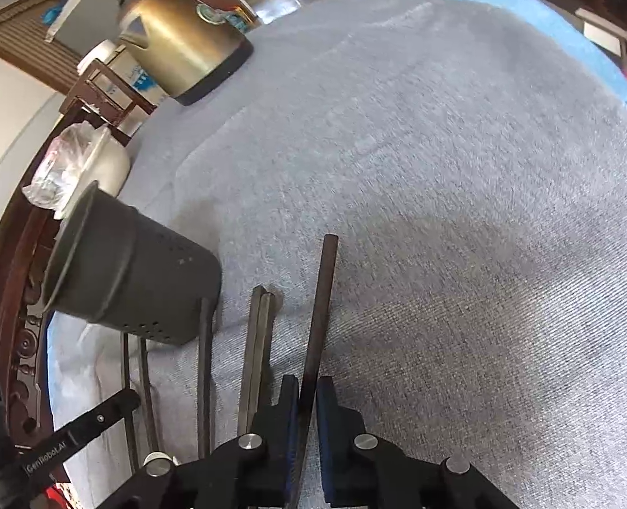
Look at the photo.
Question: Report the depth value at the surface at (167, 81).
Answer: ~32.3 centimeters

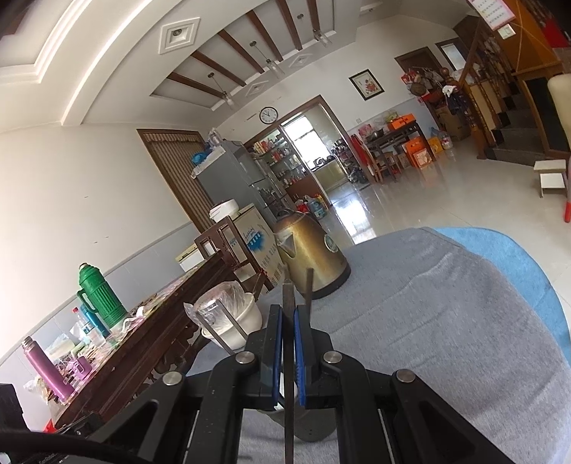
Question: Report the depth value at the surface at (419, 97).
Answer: ~315.0 centimeters

